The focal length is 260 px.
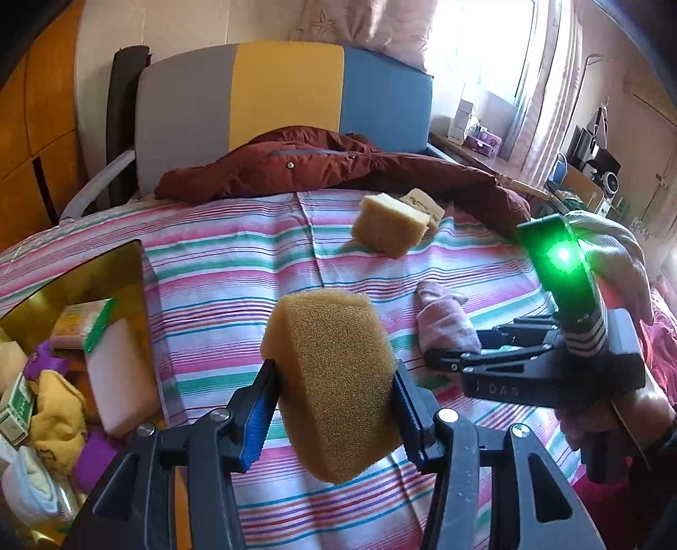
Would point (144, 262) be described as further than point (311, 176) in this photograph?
No

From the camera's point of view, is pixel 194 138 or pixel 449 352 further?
pixel 194 138

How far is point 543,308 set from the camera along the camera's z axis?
301 mm

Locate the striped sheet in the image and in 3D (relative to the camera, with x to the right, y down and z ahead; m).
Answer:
(237, 270), at (-0.099, -0.026, 0.259)

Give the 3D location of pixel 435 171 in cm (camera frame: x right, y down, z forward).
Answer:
(18.4, -22.1, 40.1)

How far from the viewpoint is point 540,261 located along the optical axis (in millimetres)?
103

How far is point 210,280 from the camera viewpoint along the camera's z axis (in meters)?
0.24

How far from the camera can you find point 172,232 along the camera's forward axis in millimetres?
287

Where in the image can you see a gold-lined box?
[106,262]

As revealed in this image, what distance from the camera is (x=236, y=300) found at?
9.20 inches

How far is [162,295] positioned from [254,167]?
21.1cm

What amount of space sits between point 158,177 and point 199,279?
0.79 metres

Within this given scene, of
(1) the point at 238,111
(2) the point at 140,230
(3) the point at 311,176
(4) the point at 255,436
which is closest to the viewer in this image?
(4) the point at 255,436

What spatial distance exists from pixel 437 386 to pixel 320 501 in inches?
5.22

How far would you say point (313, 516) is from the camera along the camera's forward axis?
0.12 m

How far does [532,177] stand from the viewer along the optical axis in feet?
3.56

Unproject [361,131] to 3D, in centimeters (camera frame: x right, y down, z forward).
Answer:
(10.2, -57.8, 78.5)

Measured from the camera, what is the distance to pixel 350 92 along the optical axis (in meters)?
0.69

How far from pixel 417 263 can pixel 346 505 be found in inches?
10.74
